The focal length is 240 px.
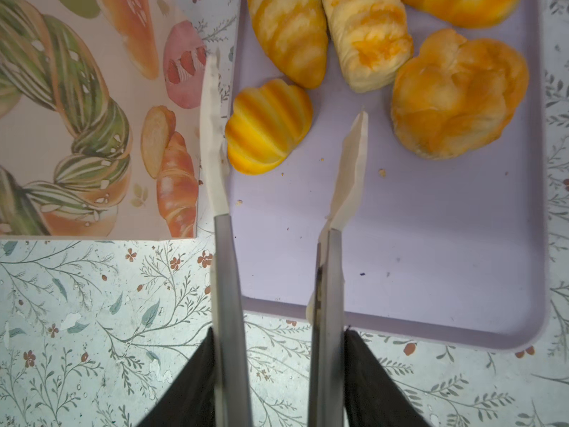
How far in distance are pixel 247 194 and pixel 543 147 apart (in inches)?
10.09

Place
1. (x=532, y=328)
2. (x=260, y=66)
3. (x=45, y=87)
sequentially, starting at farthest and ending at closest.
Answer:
(x=260, y=66)
(x=532, y=328)
(x=45, y=87)

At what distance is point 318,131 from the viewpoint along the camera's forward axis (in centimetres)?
23.3

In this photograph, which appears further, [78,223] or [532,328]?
[532,328]

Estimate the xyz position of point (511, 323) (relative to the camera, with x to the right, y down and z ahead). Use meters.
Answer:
(0.178, 0.080, 0.188)

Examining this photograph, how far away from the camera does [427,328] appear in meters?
0.199

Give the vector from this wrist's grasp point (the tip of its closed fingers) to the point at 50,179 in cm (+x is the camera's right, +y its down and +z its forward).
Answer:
(-11.9, -6.5, 2.6)

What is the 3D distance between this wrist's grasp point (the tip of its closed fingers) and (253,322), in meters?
0.153

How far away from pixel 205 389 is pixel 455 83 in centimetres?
22.3

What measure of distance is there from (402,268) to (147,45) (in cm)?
26.7

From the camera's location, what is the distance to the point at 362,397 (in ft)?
0.238

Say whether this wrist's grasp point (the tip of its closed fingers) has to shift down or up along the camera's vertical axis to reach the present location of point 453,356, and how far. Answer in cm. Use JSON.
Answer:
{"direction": "down", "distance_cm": 6.1}

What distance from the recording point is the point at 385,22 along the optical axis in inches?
7.20

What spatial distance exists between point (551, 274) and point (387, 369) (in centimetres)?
14.8

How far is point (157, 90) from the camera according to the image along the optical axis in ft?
0.634

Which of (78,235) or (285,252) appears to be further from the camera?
(285,252)

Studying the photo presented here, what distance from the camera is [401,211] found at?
0.696 feet

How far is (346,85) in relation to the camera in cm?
23.1

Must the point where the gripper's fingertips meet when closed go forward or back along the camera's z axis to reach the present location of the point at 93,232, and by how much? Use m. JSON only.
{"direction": "forward", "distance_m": 0.051}

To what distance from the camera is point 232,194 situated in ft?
0.813

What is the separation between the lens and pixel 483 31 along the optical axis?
208 millimetres

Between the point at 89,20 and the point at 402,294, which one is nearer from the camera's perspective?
the point at 89,20

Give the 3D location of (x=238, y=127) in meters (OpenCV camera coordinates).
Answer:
(-0.041, -0.071, 0.208)

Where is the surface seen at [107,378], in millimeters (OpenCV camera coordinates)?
(-193, 169, 265)

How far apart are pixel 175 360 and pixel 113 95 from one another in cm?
23.5

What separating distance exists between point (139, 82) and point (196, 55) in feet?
0.344

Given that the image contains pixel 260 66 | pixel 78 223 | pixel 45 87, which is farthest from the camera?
pixel 260 66
